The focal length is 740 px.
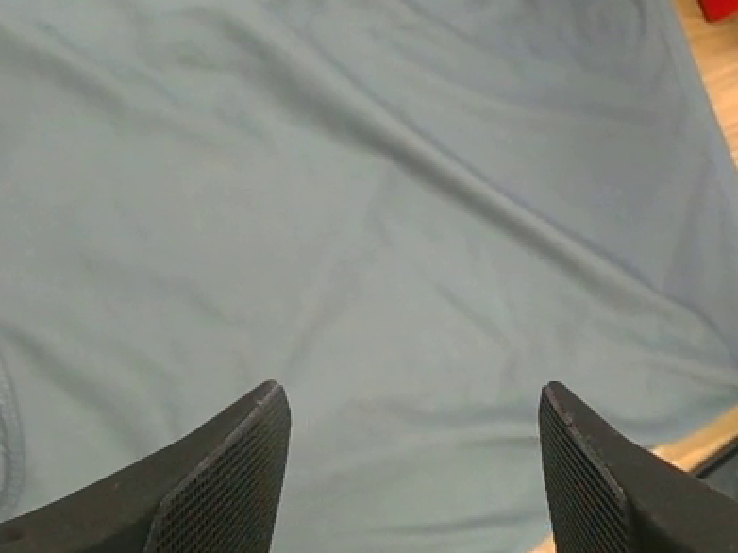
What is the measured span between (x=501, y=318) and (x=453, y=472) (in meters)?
0.09

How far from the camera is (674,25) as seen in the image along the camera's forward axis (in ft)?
1.77

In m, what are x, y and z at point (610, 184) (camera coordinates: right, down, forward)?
(0.160, -0.061, 0.478)

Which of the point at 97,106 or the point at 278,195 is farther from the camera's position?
the point at 278,195

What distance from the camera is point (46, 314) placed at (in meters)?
0.32

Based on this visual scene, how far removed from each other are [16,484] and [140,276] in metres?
0.10

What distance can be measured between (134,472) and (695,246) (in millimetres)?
480

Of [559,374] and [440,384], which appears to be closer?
[440,384]

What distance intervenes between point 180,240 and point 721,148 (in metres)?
0.41

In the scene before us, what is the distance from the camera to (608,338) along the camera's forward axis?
17.59 inches

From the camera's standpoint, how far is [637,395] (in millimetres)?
448

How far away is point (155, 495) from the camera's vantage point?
9.1 cm

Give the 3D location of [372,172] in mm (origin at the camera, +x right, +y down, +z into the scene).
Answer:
(3, -55, 401)

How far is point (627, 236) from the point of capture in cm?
47.3

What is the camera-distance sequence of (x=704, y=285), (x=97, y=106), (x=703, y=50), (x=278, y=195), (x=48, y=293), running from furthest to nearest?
(x=703, y=50) > (x=704, y=285) > (x=278, y=195) > (x=97, y=106) > (x=48, y=293)

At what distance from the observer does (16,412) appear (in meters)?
0.30

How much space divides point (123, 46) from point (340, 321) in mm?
164

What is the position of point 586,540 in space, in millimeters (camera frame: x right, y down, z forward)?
(30, 36, 98)

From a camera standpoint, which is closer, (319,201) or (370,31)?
(319,201)

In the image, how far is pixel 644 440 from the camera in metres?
0.44

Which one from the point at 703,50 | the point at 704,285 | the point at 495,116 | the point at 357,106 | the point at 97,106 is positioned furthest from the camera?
the point at 703,50

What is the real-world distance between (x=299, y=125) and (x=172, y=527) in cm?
31.9

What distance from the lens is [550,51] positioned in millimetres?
479
